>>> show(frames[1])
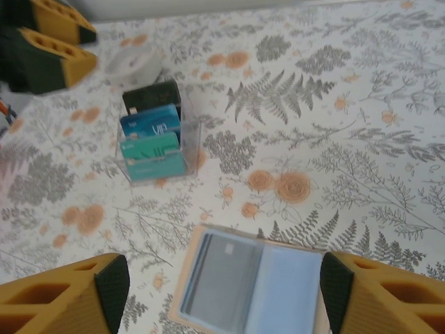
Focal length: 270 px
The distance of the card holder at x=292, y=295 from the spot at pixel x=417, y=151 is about 20.4 centimeters.
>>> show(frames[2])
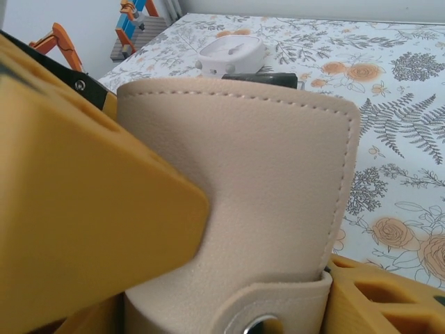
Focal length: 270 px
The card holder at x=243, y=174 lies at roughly 6.1 centimeters from the camera.
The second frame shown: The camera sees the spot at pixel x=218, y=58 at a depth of 40.7 centimeters.
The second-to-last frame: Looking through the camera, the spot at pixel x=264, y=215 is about 31.6 centimeters away.
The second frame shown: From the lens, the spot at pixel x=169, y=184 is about 4.8 centimeters away.
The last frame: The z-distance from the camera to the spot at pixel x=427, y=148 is 26.7 centimeters.
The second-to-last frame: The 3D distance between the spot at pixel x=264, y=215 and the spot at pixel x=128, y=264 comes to 18.2 centimeters.
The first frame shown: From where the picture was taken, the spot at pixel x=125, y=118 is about 38.7 centimeters away.
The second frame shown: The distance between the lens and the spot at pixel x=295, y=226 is 6.4 centimeters.
